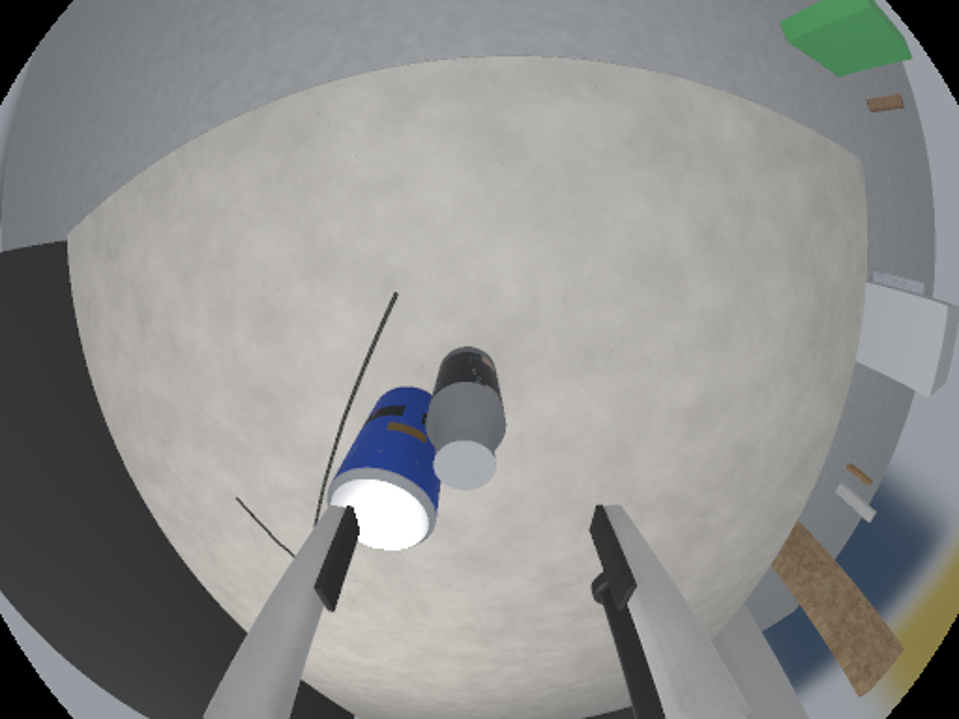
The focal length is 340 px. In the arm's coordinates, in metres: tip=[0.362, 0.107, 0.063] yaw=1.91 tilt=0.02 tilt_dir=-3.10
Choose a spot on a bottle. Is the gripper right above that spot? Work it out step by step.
Bottle: pixel (465, 418)
Where the gripper would land: (473, 415)
Offset right in the image ≈ -0.003 m
Offset up in the image ≈ -0.001 m
Image right, in the arm's axes = (cos(yaw), sin(yaw)) = (cos(1.91), sin(1.91)) = (-0.333, 0.943)
Image up, in the arm's axes = (-sin(yaw), cos(yaw)) = (-0.943, -0.333)
Move = offset right × image right + offset up × image up = -0.003 × (-0.333, 0.943) + (-0.001) × (-0.943, -0.333) = (0.002, -0.002) m
Goal = tip + move = (0.362, 0.107) + (0.002, -0.002) = (0.364, 0.105) m
Distance to move = √(0.002² + (-0.002)²) = 0.003 m
Lined up (within 0.02 m)? 0.003 < 0.02, so yes
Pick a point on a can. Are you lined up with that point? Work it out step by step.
Can: pixel (392, 472)
Where the gripper would land: (473, 415)
Offset right in the image ≈ -0.043 m
Offset up in the image ≈ -0.027 m
Image right, in the arm's axes = (cos(yaw), sin(yaw)) = (cos(1.91), sin(1.91)) = (-0.333, 0.943)
Image up, in the arm's axes = (-sin(yaw), cos(yaw)) = (-0.943, -0.333)
Move = offset right × image right + offset up × image up = -0.043 × (-0.333, 0.943) + (-0.027) × (-0.943, -0.333) = (0.040, -0.032) m
Goal = tip + move = (0.362, 0.107) + (0.040, -0.032) = (0.402, 0.075) m
Distance to move = √(0.040² + (-0.032)²) = 0.051 m
Lined up (within 0.02 m)? 0.051 ≥ 0.02, so no
